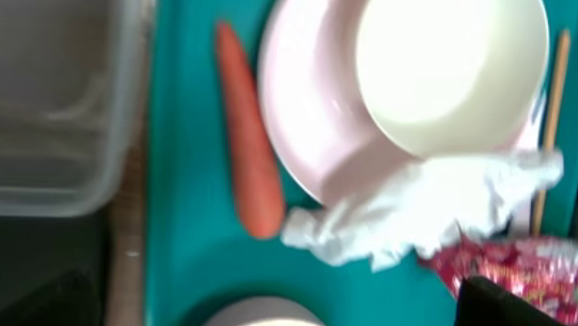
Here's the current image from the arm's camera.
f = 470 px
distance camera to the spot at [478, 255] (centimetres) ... 31.2
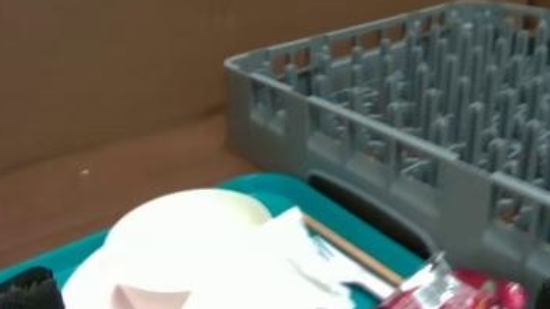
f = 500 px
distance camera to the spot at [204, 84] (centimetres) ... 66.9
